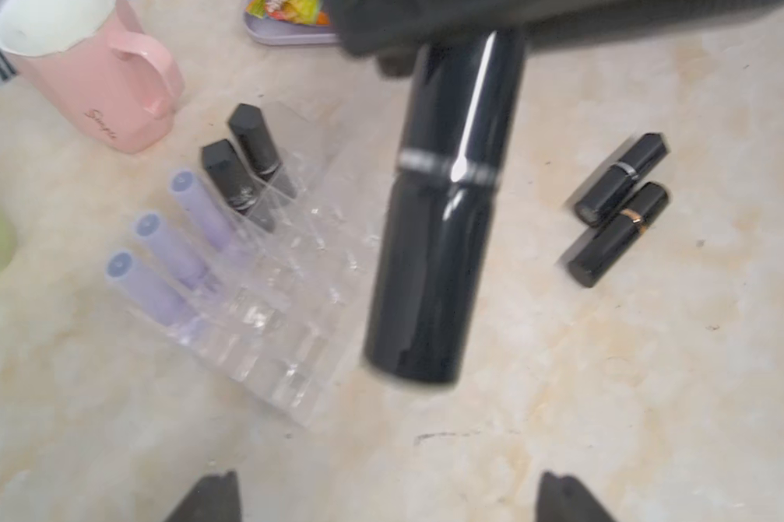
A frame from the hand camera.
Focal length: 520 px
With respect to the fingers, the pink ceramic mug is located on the left.
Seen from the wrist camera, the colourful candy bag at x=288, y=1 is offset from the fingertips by 67 mm to the left.
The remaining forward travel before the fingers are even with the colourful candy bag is 386 mm.
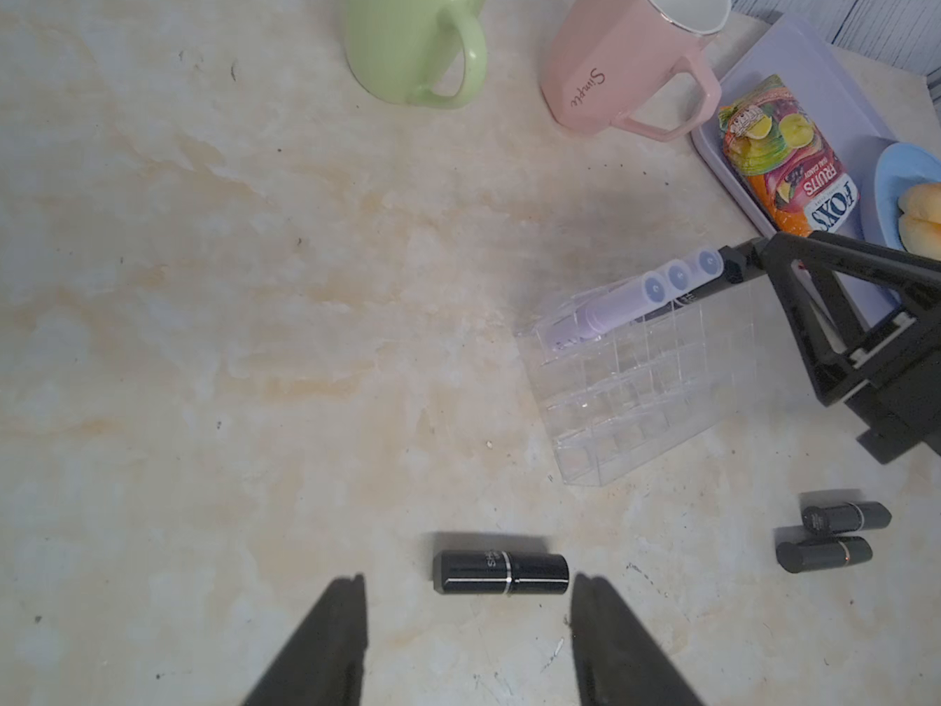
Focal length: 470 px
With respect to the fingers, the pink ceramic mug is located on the right.
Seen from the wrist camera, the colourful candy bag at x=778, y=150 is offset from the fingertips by 269 mm to the right.
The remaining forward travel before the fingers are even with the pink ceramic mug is 241 mm.
